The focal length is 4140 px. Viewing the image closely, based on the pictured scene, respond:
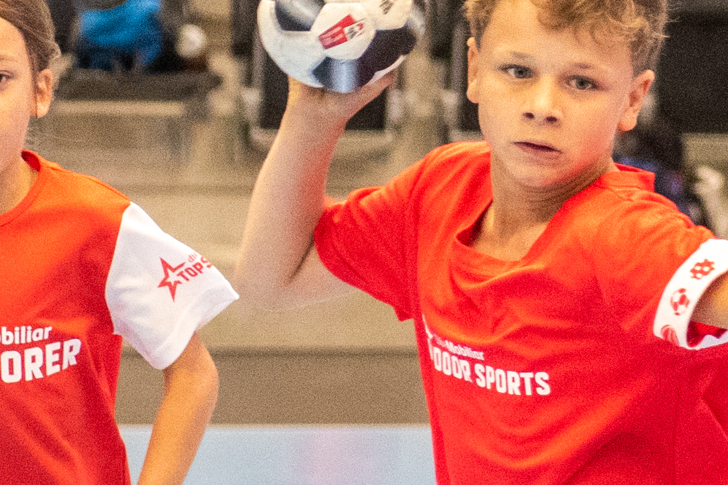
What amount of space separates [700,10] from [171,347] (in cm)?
1323

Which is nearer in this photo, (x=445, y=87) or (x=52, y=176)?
(x=52, y=176)

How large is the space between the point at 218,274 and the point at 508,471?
1.00 meters

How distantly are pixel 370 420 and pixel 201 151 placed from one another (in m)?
4.35

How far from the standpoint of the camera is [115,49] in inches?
672

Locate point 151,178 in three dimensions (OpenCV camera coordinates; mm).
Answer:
(-931, -279, 18086)

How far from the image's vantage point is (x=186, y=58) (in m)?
17.3

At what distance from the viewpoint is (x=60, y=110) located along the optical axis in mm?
18017

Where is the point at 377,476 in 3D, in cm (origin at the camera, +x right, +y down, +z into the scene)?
(4, 69, 1215)

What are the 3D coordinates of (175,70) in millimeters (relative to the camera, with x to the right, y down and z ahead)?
(-791, -720, 17308)

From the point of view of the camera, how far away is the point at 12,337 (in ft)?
16.4

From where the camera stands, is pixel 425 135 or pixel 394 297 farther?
pixel 425 135

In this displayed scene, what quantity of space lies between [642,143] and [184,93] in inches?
82.7

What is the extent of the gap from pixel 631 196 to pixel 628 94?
119mm

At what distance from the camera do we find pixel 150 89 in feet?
56.8

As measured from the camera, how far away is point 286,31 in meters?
4.64

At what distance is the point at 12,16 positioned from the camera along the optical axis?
16.9ft

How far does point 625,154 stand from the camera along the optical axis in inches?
648

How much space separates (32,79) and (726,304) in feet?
5.30

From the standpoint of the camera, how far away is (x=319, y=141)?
464cm
